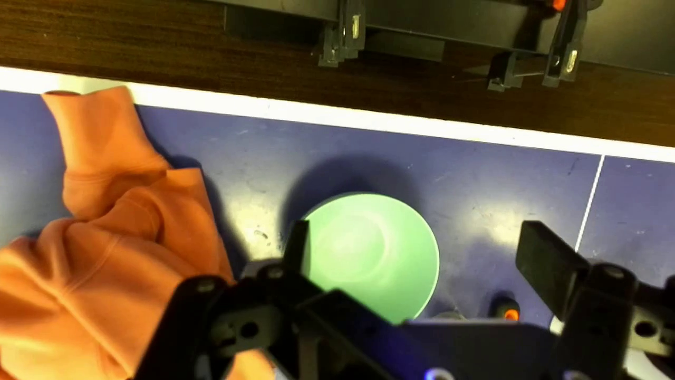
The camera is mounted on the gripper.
the bowl at [372, 250] depth estimate = 46.6 centimetres
the orange garment at [115, 237] depth from viewpoint = 30.5 centimetres
pixel [615, 249] vs pixel [202, 258] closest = pixel [202, 258]
pixel [76, 217] distance from viewpoint = 36.4 centimetres
Euclidean the bowl at [372, 250]–the orange garment at [115, 237] = 27.1 centimetres
